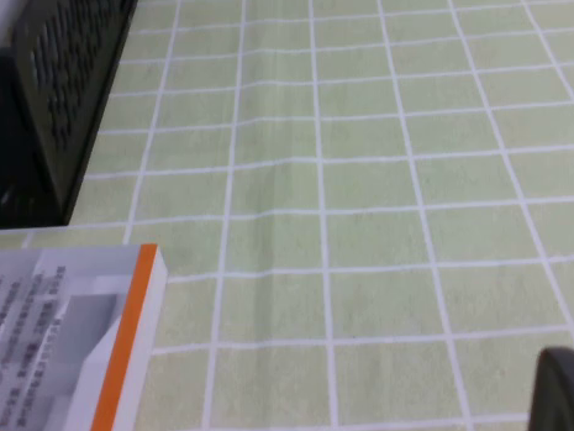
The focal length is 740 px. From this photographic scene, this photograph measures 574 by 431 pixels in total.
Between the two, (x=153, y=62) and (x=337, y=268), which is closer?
(x=337, y=268)

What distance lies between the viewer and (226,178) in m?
0.371

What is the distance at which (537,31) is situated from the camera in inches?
17.64

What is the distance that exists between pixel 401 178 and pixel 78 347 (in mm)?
170

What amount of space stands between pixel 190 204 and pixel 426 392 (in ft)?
0.474

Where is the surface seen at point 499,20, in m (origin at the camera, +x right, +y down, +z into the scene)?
(0.131, -0.121, 0.459)

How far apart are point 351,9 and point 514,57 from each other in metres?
0.110

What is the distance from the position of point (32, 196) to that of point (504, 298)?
21.5 cm

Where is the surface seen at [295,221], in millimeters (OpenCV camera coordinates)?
(4, 3, 347)

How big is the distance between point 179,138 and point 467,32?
0.189 meters

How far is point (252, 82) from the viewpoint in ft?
1.413

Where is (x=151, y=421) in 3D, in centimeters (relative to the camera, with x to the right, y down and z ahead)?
(-5.0, 7.6, 27.6)

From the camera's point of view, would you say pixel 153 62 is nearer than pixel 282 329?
No

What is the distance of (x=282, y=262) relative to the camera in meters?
0.329

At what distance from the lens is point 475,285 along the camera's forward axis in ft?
1.031

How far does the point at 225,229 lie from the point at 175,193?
0.038m

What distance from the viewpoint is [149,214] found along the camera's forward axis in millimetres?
355

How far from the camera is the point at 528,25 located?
454 millimetres

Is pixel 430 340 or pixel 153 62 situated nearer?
pixel 430 340

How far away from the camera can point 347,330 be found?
0.989 ft

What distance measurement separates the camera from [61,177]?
1.149 feet
